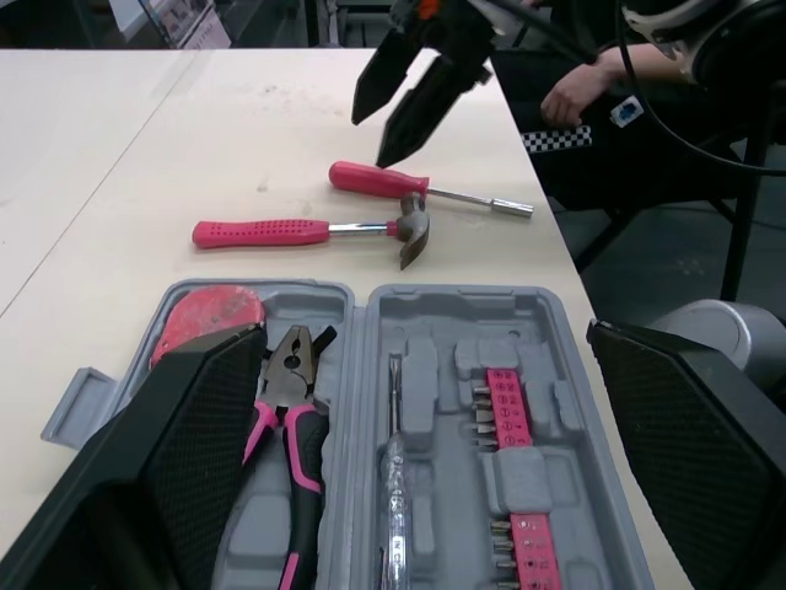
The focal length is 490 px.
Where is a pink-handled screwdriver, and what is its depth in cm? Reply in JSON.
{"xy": [348, 177], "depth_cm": 39.2}
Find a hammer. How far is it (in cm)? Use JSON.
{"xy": [410, 228], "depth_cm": 34.8}
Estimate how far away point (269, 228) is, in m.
0.35
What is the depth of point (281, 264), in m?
0.34
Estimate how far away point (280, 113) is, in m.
0.51
